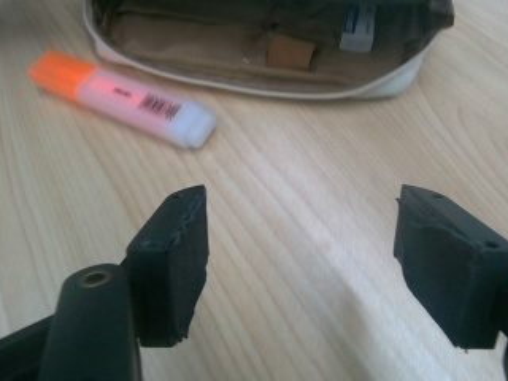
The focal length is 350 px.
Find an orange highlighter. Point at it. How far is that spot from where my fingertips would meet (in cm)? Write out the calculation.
Where the fingertips would meet: at (299, 210), depth ~ 11.2 cm
Orange highlighter: at (123, 99), depth ~ 19.0 cm
Ahead = object depth - fingertip depth = 19.0 - 11.2 = 7.8 cm
Right of the fingertips ~ -9.1 cm
Down from the fingertips ~ -5.7 cm
Total distance = sqrt(ahead**2 + right**2 + down**2) = sqrt(7.8**2 + (-9.1)**2 + (-5.7)**2) = 13.3 cm
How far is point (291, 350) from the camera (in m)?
0.138
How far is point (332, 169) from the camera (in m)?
0.176
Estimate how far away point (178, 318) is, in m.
0.070
